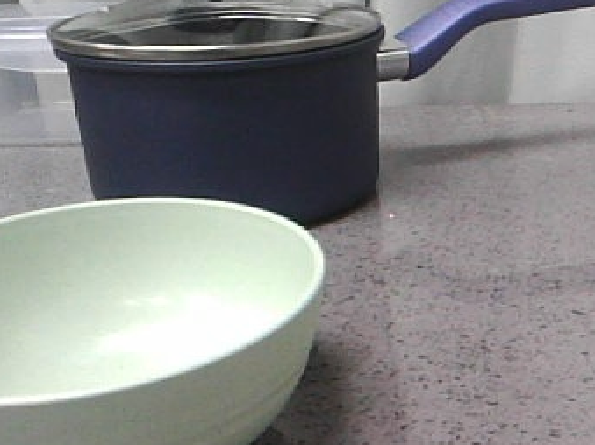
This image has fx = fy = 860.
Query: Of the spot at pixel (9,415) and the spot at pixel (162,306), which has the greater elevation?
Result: The spot at pixel (9,415)
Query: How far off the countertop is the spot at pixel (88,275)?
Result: Approximately 3.2 cm
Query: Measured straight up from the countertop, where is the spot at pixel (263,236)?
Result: Approximately 5.0 cm
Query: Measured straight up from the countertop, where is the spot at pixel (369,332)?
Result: Approximately 0.0 cm
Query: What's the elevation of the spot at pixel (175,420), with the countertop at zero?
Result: Approximately 4.2 cm
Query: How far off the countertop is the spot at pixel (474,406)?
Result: Approximately 0.0 cm
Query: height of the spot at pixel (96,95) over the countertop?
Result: Approximately 6.7 cm
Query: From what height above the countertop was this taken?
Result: Approximately 15.5 cm
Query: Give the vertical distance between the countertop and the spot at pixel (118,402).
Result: Approximately 5.1 cm
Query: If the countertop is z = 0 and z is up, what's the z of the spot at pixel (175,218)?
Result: Approximately 5.0 cm
